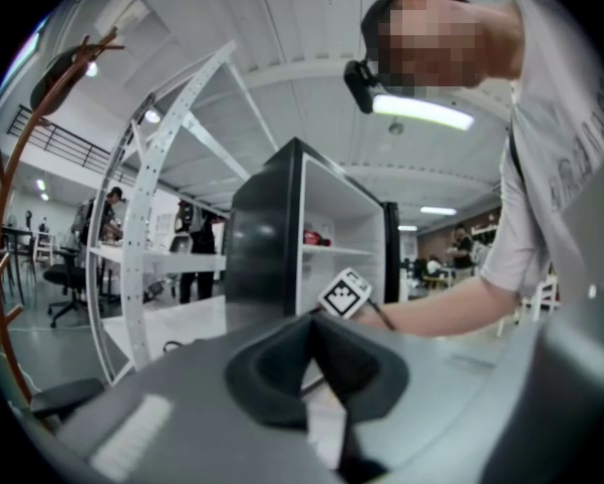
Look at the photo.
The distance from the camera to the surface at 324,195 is 15 in.
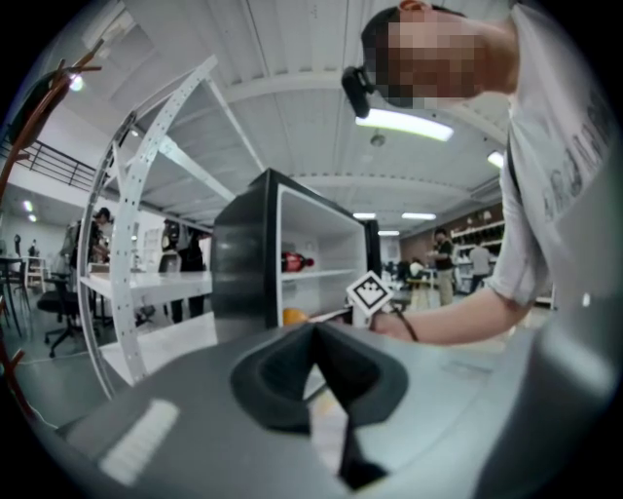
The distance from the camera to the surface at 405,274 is 205 in.
